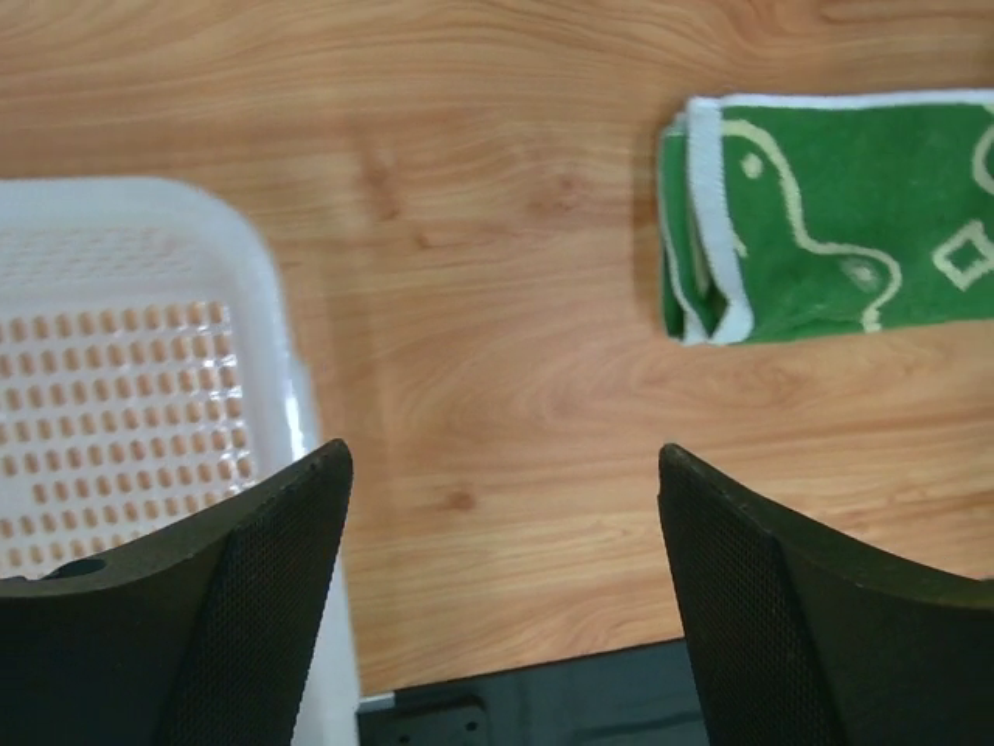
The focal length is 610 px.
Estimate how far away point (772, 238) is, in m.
0.306
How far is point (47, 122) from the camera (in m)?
0.260
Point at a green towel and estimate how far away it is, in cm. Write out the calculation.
Location: (819, 216)
Edges: (825, 98), (830, 333)
Apparent size = sqrt((830 - 825)^2 + (333 - 98)^2) = 235 px
Actual size: about 11.9 cm
Depth = focal length * actual size / apparent size = 610 * 11.9 / 235 = 30.9 cm
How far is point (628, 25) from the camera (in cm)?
29.2
